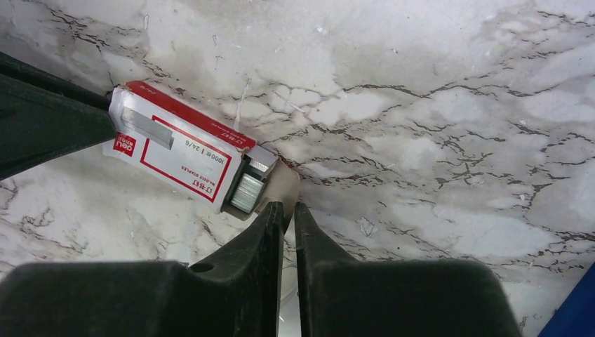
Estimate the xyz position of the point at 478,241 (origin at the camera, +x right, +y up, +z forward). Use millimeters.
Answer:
(89, -35, 150)

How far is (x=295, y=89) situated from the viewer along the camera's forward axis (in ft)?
0.464

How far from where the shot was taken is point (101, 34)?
5.87 inches

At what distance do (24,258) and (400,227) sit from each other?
0.846 ft

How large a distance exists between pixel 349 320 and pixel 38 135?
0.152 m

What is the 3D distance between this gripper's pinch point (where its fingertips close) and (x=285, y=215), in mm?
10

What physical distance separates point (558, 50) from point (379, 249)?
11.5 centimetres

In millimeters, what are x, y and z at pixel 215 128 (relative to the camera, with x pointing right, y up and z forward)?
(-41, 20, 147)

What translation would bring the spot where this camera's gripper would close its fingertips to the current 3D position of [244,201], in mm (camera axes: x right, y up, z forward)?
(-23, 3, 6)

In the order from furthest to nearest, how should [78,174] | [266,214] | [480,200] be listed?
[78,174], [480,200], [266,214]

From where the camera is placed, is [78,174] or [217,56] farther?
[78,174]

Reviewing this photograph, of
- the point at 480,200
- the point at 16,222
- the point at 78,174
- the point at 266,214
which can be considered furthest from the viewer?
the point at 16,222

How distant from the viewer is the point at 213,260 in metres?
0.079

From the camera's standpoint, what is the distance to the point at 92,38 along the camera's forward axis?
151 millimetres

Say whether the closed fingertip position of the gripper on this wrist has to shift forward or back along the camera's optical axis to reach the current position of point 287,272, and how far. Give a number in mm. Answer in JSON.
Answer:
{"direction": "forward", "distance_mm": 28}

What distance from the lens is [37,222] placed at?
201mm

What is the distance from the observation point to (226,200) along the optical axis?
0.506 feet

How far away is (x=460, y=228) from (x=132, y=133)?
168mm

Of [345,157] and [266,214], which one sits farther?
[345,157]

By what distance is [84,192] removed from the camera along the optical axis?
0.607 ft

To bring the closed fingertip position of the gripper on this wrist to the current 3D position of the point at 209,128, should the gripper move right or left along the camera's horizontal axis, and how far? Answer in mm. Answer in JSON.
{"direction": "left", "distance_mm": 37}

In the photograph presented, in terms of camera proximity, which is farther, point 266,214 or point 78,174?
point 78,174

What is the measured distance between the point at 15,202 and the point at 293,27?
0.214 metres

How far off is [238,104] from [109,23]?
0.243ft

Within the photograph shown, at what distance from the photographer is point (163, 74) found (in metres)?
0.150

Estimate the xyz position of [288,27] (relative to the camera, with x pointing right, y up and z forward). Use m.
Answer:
(-0.005, 0.063, 0.133)

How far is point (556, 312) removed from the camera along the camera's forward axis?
15.6 centimetres
